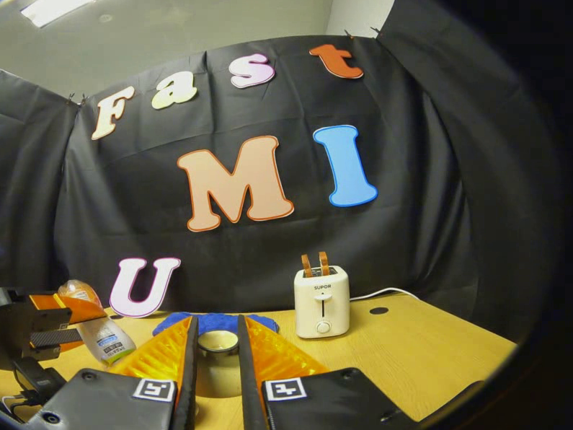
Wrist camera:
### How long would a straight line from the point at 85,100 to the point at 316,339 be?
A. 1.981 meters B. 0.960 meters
A

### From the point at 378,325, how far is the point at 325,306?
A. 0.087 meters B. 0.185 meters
B

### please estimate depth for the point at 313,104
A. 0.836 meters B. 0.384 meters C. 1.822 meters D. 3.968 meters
A

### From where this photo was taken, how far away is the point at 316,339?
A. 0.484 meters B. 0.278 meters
A

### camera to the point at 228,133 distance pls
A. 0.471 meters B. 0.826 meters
B

